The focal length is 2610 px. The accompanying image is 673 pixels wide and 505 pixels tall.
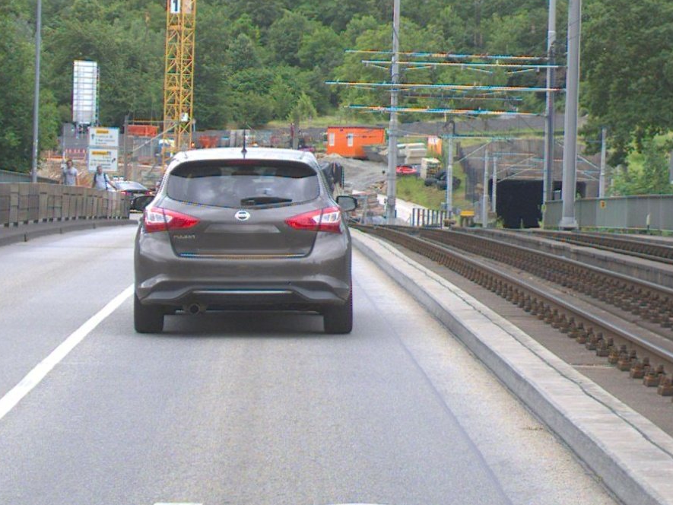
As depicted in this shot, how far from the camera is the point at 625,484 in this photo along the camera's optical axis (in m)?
11.7

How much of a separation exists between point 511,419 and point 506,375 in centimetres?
294

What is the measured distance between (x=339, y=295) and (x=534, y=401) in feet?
14.4

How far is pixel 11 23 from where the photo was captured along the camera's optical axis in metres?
78.5

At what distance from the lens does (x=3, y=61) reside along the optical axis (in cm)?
7946

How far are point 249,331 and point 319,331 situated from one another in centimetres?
56

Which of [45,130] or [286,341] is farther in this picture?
[45,130]

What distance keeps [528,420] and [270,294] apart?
562 centimetres

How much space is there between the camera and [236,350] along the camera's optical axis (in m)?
19.3

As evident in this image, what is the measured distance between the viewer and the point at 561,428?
556 inches

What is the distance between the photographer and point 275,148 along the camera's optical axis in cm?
2140

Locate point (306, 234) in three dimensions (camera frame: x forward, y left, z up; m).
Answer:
(19.98, 0.23, 0.14)

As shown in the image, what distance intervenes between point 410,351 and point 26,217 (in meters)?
29.1

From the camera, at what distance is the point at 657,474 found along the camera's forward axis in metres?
11.1

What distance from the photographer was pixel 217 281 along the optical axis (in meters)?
19.9

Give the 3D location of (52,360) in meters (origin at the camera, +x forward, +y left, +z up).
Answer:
(18.13, 1.98, -0.75)

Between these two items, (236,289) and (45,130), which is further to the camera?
(45,130)

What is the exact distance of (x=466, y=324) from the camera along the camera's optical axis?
2249 centimetres

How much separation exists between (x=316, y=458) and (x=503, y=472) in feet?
3.09

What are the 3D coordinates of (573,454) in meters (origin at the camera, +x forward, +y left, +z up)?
(12.90, -1.17, -0.99)
